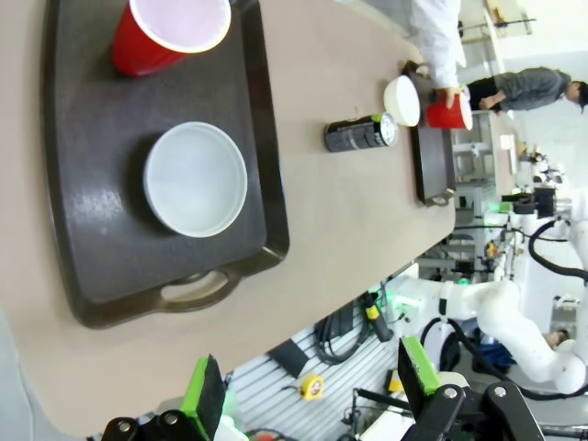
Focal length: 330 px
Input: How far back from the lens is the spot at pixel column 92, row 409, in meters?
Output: 0.286 m.
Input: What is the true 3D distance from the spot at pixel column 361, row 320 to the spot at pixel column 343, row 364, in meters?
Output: 0.131 m.
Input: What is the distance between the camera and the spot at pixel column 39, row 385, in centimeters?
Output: 24.2 cm.
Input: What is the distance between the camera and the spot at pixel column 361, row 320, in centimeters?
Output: 87.1 cm.
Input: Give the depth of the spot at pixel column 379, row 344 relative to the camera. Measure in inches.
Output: 38.6 in.
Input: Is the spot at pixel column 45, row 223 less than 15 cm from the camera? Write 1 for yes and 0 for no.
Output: 0
